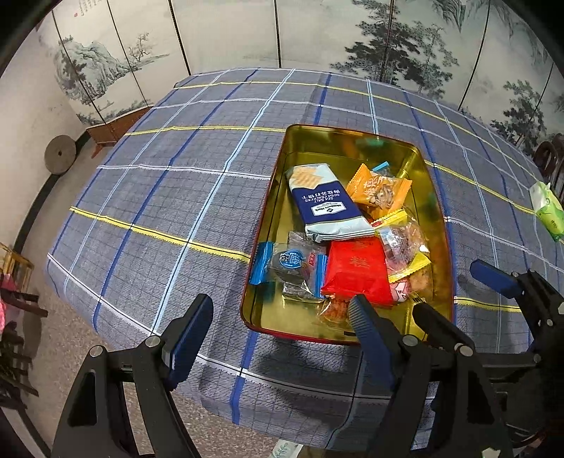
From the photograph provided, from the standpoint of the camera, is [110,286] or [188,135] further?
[188,135]

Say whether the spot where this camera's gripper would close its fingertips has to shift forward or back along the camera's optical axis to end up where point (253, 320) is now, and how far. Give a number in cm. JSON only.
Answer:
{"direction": "forward", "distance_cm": 4.9}

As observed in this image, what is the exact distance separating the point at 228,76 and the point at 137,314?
0.617 m

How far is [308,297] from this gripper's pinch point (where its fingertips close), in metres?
0.052

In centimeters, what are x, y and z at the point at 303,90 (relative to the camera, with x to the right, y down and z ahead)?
(4.9, -32.8, 39.6)

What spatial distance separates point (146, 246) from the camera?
234mm

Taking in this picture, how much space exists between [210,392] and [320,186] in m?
0.235

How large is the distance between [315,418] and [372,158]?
31.4cm

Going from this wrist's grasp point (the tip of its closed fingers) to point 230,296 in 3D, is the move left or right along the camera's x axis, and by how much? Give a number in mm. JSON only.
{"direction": "left", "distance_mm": 49}

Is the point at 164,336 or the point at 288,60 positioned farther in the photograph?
the point at 288,60

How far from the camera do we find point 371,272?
16.4 cm

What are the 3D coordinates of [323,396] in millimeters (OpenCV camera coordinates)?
(37, 139, 152)

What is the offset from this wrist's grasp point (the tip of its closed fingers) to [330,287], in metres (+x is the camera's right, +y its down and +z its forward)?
(0.037, 0.001, 0.028)

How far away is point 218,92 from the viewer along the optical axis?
16.52 inches

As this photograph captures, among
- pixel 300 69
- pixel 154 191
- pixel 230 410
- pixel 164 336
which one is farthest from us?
pixel 300 69

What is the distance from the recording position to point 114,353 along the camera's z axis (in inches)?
2.46

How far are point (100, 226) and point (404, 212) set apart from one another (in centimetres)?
41.1

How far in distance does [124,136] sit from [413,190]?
60.0 centimetres

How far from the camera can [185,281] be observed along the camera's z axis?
21.2 cm

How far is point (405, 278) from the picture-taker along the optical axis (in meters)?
0.171

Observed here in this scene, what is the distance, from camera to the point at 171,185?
0.916 feet

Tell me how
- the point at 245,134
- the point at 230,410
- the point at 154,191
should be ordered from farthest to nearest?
1. the point at 245,134
2. the point at 154,191
3. the point at 230,410

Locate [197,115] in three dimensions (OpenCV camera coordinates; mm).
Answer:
(-172, -257, 372)

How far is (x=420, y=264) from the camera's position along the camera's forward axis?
0.531 feet

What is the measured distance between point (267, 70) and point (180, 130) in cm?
33.3

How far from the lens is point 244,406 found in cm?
15.3

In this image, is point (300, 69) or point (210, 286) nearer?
point (210, 286)
